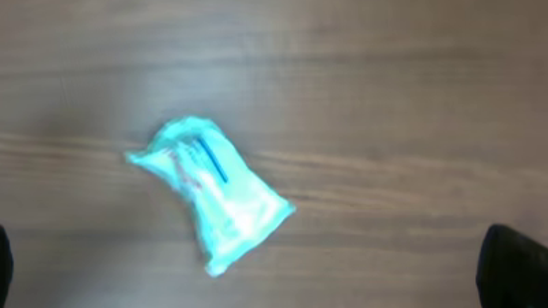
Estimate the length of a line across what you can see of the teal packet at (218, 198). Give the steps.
True size ≈ 12.1 cm
Edge pixels: (163, 128), (255, 245)
Apparent size = √((255 - 163)² + (245 - 128)²) = 149 px
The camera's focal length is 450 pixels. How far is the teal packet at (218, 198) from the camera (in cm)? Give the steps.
Depth = focal length × true size / apparent size = 450 × 12.1 / 149 = 36.5 cm
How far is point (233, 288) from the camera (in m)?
0.385
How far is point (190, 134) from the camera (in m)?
0.359
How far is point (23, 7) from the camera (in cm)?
35.9
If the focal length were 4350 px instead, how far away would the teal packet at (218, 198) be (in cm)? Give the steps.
Depth = focal length × true size / apparent size = 4350 × 12.1 / 149 = 353.3 cm
